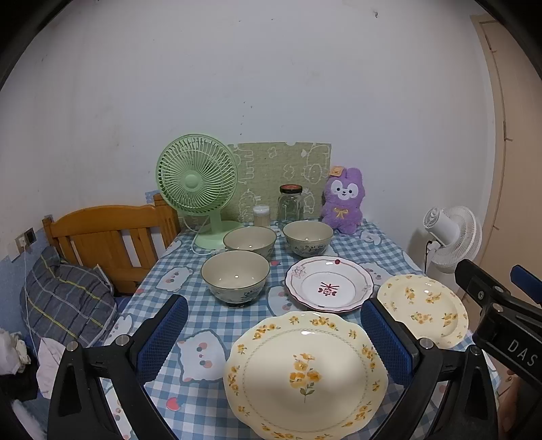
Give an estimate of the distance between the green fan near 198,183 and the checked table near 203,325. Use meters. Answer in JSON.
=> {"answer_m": 0.316}
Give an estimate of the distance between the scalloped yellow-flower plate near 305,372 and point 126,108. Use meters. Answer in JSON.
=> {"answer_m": 0.930}
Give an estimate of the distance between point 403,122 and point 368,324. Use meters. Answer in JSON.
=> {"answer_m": 0.834}
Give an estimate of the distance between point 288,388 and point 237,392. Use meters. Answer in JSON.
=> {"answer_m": 0.068}
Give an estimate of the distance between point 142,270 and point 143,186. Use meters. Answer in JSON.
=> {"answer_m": 0.379}
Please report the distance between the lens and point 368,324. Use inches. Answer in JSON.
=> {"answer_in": 3.8}
